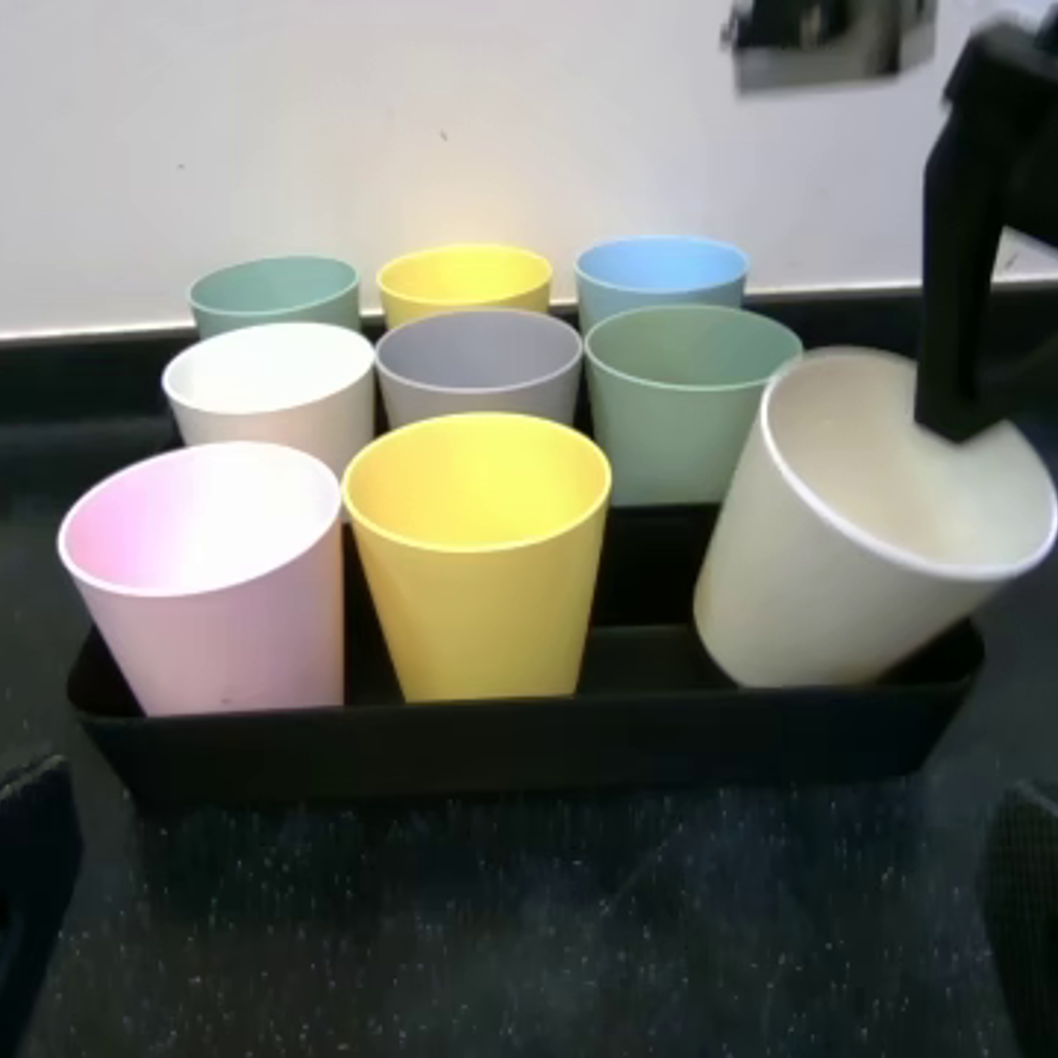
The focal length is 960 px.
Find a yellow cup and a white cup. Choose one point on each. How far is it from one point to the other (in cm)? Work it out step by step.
Yellow cup: at (477, 489), depth ≈ 30.7 cm
White cup: at (862, 489), depth ≈ 28.0 cm
Difference in the image plane ≈ 11.3 cm
Depth difference = 30.7 - 28.0 = 2.7 cm
Distance = √(difference in the image plane² + depth difference²) = √(11.3² + 2.7²) = 11.6 cm
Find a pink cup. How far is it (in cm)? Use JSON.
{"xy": [201, 539], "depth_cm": 29.1}
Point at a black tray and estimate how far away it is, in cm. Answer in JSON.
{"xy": [659, 724], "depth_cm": 27.0}
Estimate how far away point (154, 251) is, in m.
0.485
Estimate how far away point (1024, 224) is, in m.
0.197
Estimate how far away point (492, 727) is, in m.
0.270
